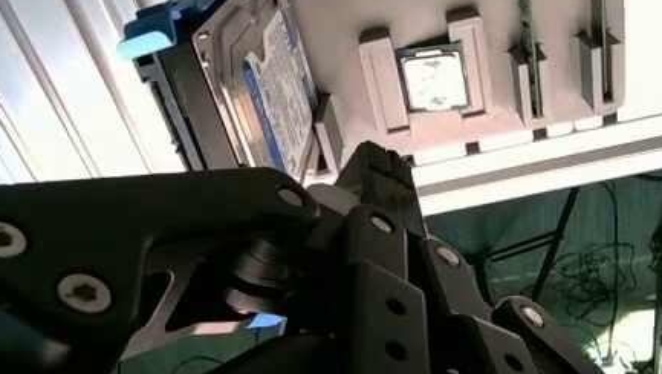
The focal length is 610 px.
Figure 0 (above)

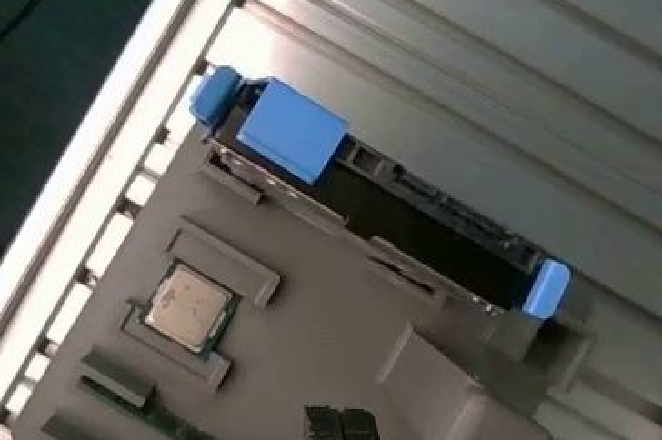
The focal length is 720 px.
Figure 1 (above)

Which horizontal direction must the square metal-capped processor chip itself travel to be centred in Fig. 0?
Left.
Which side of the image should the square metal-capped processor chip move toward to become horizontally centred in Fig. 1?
Right.
